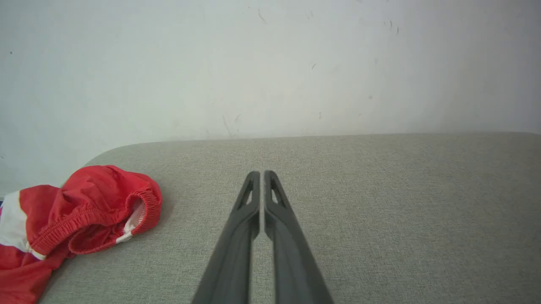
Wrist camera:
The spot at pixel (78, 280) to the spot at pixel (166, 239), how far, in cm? approx. 9.6 cm
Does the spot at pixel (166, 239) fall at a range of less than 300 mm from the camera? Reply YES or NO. YES
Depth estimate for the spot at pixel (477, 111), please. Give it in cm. approx. 54.3 cm
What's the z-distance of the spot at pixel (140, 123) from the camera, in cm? approx. 59.5 cm
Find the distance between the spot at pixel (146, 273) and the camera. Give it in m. approx. 0.214 m
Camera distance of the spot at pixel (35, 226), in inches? approx. 7.9 in
